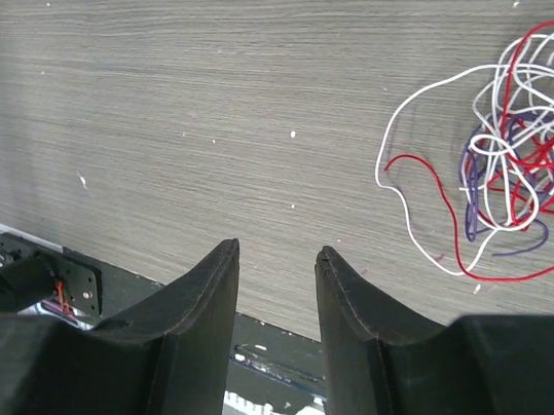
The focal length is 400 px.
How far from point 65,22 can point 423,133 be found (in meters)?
0.374

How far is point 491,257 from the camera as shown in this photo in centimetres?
28.6

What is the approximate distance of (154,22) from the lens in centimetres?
36.2

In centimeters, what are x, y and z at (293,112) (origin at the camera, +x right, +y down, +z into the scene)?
(1.3, -7.7, 32.6)

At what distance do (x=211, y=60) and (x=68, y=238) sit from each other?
0.317 meters

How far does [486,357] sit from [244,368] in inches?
16.97

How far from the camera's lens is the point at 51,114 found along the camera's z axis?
46.2 cm

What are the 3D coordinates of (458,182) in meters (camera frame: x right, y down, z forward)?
(0.129, -0.018, 0.283)

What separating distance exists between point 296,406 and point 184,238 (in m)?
0.207

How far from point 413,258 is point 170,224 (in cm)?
24.7

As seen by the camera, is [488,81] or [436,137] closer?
[488,81]

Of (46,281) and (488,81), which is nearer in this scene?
(488,81)

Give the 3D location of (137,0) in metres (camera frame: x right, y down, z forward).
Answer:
(-0.127, -0.189, 0.364)

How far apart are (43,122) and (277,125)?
0.308 meters

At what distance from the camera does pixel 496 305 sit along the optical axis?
295mm

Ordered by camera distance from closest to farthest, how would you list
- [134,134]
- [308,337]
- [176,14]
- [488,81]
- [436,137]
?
[488,81], [436,137], [176,14], [308,337], [134,134]

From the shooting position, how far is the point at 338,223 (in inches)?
13.19

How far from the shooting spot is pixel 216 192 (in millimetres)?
384

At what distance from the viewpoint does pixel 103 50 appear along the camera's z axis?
0.400 metres

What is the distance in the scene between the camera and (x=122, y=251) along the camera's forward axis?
472 mm

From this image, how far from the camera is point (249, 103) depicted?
0.342 meters

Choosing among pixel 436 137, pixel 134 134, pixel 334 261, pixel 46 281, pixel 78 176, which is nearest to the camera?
pixel 334 261

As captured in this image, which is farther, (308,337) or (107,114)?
(107,114)
